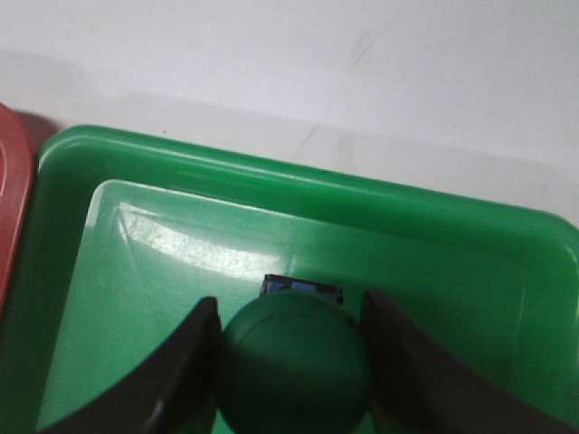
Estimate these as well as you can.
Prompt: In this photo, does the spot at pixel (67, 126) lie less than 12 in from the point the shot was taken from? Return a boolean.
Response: true

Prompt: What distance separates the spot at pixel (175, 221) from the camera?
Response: 8.9 in

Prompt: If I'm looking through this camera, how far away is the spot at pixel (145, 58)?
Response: 9.3 in

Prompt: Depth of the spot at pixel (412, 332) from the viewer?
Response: 3.6 in

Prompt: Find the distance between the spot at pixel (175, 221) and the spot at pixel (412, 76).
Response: 5.5 in

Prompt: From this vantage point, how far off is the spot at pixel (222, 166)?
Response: 7.8 in

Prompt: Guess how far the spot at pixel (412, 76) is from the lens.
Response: 8.8 in

